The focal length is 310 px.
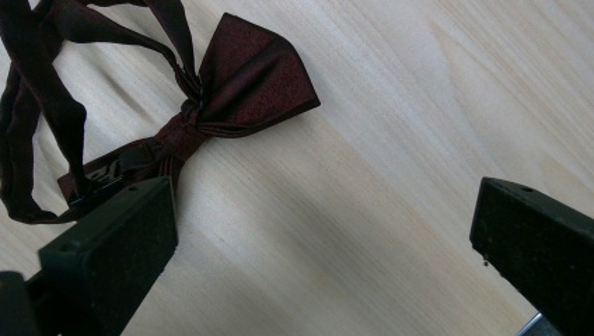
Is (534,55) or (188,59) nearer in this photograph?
(188,59)

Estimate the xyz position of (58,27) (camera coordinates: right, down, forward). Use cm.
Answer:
(-10.6, -6.2, 13.4)

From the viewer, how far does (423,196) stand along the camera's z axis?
152mm

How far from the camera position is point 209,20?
0.143m

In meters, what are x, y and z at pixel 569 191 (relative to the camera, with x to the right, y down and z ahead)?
(0.141, 0.012, 0.156)

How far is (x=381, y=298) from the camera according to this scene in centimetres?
15.5

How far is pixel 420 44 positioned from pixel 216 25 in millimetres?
98

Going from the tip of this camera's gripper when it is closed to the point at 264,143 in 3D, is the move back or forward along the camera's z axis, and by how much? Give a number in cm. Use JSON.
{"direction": "forward", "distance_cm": 3.5}

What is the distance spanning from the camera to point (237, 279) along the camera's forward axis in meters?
0.151

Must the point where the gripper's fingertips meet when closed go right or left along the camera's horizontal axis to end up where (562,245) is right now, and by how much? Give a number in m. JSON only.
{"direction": "right", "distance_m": 0.046}

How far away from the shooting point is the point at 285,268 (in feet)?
0.499

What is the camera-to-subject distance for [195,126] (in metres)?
0.133

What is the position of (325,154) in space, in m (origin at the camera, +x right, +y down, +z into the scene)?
(0.014, -0.006, 0.149)

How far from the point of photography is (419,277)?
15.5 centimetres

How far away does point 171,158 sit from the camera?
0.135 meters

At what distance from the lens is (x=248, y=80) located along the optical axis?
128 mm

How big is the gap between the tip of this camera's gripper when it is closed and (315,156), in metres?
0.038

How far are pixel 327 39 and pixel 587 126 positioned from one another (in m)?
0.140

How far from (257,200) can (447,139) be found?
99 millimetres

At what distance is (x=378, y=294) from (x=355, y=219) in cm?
4.2

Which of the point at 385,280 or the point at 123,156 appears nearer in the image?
the point at 123,156

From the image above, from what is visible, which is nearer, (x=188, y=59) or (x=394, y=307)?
(x=188, y=59)

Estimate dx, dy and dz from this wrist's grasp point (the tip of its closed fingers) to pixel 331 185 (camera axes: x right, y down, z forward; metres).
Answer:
(0.008, 0.002, 0.038)

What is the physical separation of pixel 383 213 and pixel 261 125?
0.075 m
